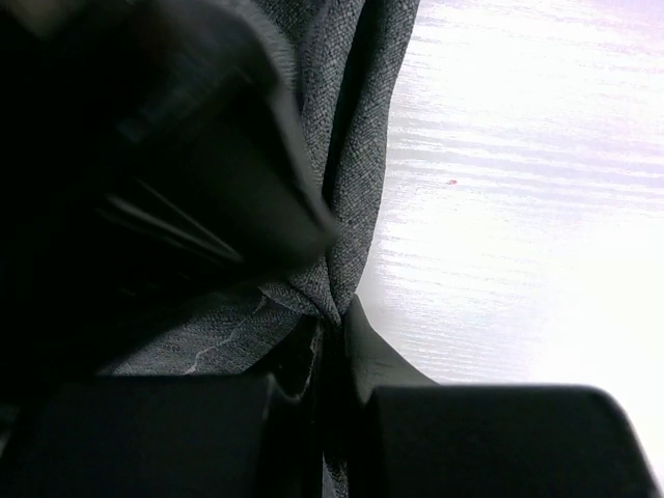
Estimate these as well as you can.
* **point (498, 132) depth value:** 138 millimeters.
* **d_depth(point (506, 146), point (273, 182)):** 66 millimeters.
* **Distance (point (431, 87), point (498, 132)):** 28 millimeters.
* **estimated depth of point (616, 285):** 158 millimeters.
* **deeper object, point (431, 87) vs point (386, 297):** Point (386, 297).
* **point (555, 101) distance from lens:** 135 millimeters.
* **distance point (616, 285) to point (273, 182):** 150 millimeters.
